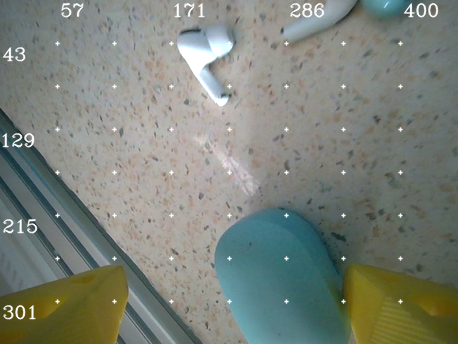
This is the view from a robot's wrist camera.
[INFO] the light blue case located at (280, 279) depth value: 9.1 cm.
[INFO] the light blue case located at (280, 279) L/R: Right.
